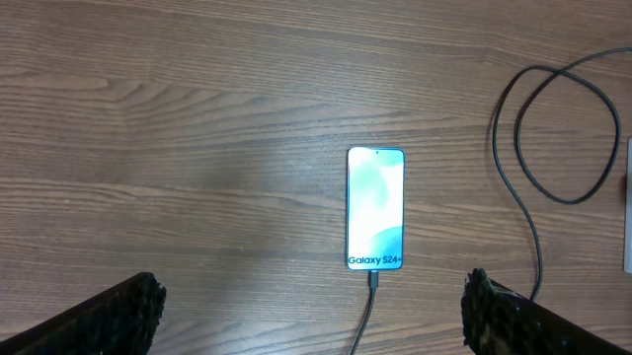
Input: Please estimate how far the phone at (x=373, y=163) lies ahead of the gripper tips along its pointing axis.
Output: That'd be 12.2 in.
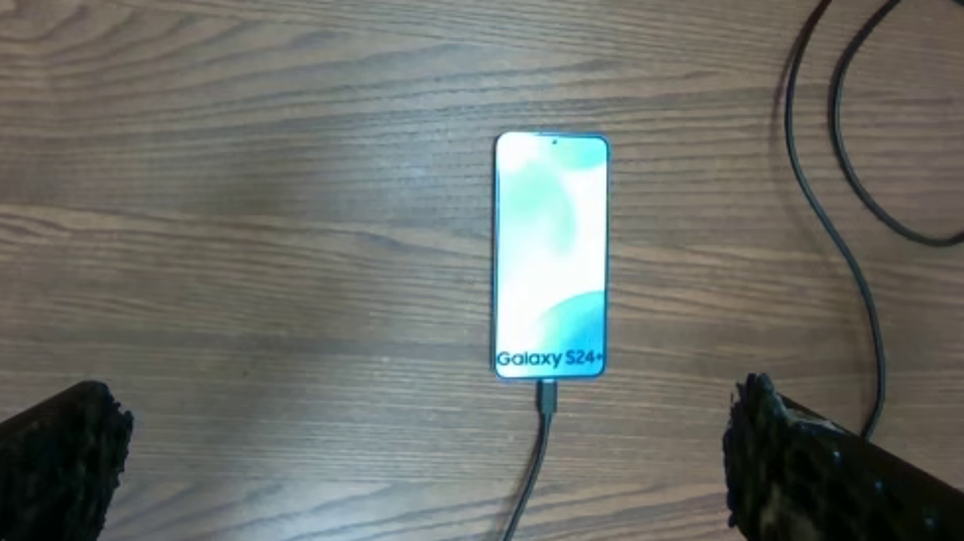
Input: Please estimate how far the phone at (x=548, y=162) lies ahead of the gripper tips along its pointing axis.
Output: That'd be 12.2 in.
